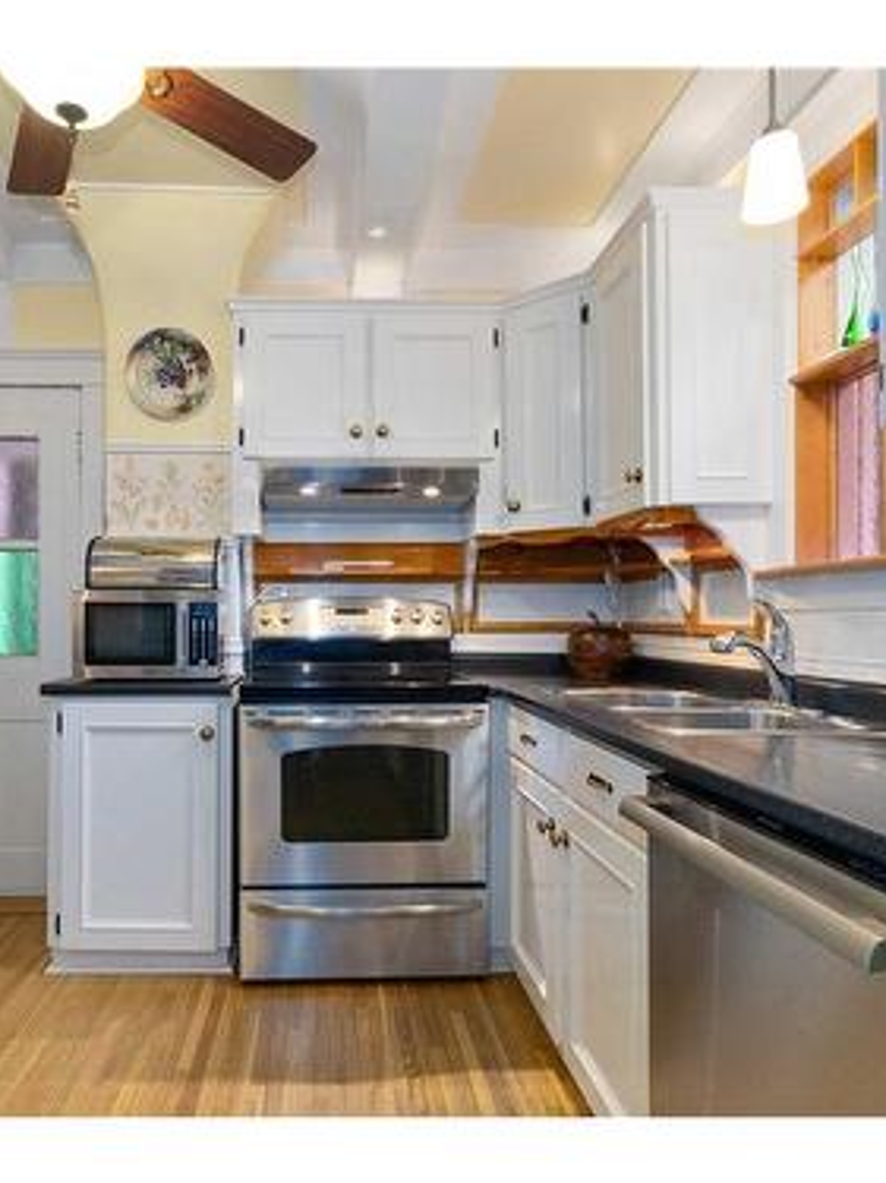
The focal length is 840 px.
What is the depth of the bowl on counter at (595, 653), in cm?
305.9
